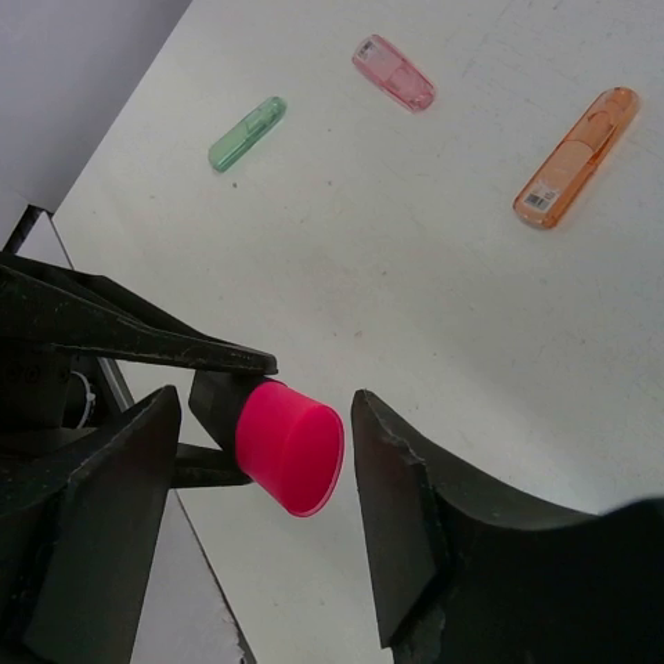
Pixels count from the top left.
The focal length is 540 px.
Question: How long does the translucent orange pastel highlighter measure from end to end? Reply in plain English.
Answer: Best guess, 87 mm.

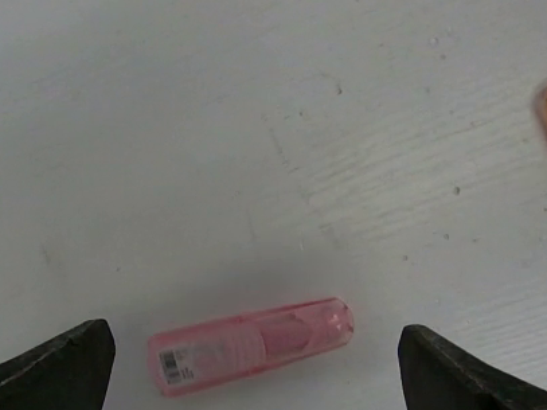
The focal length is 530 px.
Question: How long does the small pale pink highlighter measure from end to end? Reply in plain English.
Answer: Best guess, 85 mm.

